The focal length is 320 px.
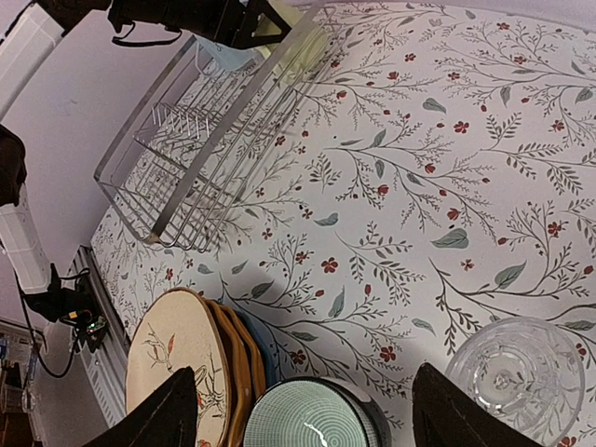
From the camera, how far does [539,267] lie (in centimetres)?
20.8

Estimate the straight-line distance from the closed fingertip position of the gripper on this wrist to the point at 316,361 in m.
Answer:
0.201

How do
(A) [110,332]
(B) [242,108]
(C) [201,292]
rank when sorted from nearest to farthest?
(B) [242,108], (C) [201,292], (A) [110,332]

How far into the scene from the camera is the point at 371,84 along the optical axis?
382 millimetres

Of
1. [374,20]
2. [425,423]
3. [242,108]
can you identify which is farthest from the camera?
[374,20]

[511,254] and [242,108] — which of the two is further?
[242,108]

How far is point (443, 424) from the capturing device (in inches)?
2.69

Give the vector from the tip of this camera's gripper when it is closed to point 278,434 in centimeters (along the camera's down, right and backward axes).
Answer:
(11.9, -1.8, -12.3)

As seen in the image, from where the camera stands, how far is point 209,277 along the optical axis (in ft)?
1.279

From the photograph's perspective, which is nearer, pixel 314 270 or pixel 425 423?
pixel 425 423

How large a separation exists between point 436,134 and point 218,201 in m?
0.298

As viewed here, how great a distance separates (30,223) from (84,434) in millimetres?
403

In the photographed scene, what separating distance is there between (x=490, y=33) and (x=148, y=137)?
0.712 metres

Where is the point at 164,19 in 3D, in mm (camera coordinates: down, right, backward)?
(-214, -142, -267)

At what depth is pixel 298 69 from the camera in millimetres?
403

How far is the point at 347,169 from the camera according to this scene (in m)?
0.346

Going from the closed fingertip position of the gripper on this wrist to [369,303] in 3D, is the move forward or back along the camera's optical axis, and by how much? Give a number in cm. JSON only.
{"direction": "forward", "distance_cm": 18.3}

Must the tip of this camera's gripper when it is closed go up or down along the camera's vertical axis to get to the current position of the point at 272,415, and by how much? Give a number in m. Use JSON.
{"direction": "down", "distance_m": 0.100}

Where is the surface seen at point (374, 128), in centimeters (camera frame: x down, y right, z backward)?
(-10.8, 8.7, -35.1)

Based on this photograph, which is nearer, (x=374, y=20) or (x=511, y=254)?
(x=511, y=254)

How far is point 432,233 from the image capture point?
0.888ft

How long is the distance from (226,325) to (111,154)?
16.38 inches

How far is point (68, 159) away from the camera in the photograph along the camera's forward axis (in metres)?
0.584

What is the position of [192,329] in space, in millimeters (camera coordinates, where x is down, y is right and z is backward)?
(107, -107, -293)

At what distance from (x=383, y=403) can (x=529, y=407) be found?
0.404 ft

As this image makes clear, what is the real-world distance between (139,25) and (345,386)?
787 mm

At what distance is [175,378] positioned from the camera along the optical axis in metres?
0.082
